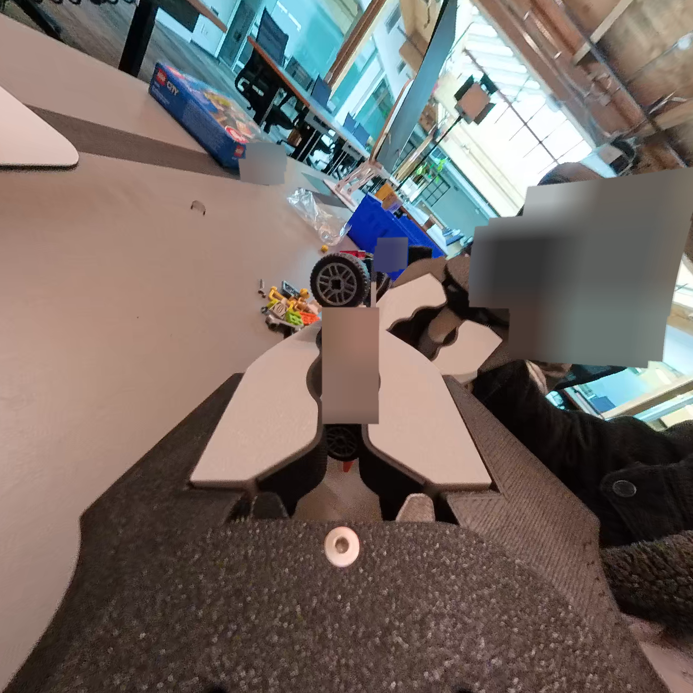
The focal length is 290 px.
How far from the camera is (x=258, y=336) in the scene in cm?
24.9

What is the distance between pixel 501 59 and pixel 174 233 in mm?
6663

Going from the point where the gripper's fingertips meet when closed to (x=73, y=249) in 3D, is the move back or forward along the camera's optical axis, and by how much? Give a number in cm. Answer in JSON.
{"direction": "forward", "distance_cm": 3.6}

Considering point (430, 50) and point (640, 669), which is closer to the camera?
point (640, 669)

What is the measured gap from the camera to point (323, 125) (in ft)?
10.460

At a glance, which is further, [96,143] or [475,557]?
[96,143]

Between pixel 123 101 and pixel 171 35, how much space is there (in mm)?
5645

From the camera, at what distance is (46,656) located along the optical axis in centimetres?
4.1

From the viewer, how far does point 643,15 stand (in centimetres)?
285.4

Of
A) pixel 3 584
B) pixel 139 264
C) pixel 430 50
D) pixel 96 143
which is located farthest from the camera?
pixel 430 50

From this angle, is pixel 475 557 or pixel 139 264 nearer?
pixel 475 557

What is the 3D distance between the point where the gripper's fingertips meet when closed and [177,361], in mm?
112

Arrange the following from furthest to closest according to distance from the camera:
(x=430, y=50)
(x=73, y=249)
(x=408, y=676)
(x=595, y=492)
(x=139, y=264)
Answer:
(x=430, y=50), (x=595, y=492), (x=139, y=264), (x=73, y=249), (x=408, y=676)

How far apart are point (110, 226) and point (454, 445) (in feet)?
0.877

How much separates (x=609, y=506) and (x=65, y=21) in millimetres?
3664

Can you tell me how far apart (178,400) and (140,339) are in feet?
0.147

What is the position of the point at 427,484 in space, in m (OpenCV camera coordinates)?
(0.018, 0.030, 0.063)

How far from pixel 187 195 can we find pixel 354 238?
1.571 ft

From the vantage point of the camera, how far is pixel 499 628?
41 millimetres

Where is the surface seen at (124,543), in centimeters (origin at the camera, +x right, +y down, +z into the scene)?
(-4.0, 3.5, 5.2)

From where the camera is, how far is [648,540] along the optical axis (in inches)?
9.96

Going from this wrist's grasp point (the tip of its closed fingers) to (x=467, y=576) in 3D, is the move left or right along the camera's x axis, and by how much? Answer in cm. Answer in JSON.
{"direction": "right", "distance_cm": 2.0}

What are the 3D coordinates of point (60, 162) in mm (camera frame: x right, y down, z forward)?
(-207, -133, 211)

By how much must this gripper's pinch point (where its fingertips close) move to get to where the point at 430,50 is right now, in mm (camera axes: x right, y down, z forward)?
(243, -841, 692)

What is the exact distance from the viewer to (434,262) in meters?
0.225

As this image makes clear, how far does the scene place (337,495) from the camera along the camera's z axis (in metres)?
0.200

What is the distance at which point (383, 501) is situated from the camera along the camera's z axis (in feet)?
0.735
